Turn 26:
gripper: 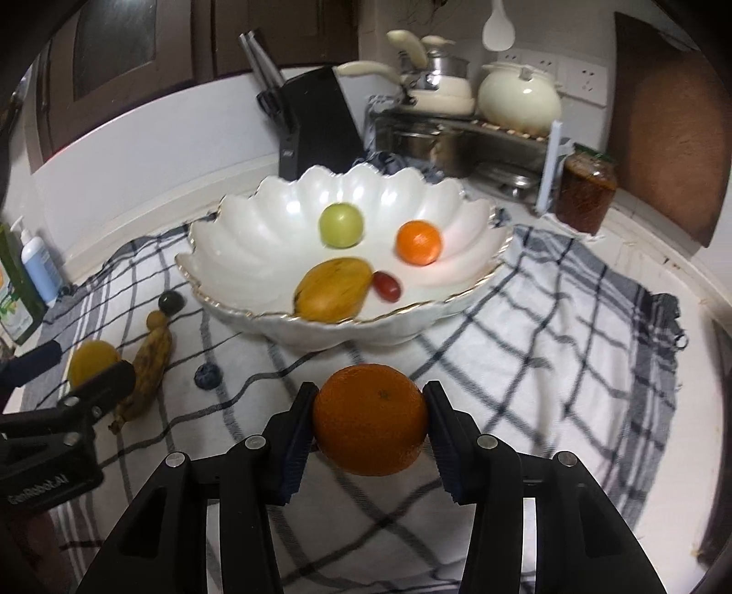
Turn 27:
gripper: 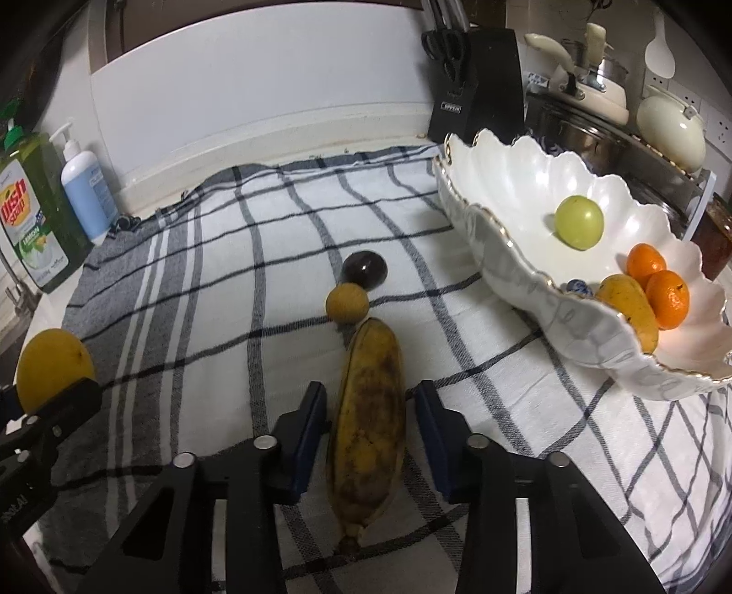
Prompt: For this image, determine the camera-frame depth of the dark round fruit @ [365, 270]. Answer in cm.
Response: 15.9 cm

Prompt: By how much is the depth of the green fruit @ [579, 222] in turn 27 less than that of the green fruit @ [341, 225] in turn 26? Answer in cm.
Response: 9.3 cm

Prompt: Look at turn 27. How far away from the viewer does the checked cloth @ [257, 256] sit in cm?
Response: 19.9 cm

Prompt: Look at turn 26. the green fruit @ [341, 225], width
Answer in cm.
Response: 4.7 cm

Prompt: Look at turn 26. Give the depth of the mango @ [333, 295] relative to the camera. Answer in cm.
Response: 18.5 cm

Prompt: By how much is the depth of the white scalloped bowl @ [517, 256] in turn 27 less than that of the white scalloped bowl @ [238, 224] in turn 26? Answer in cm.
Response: 17.4 cm

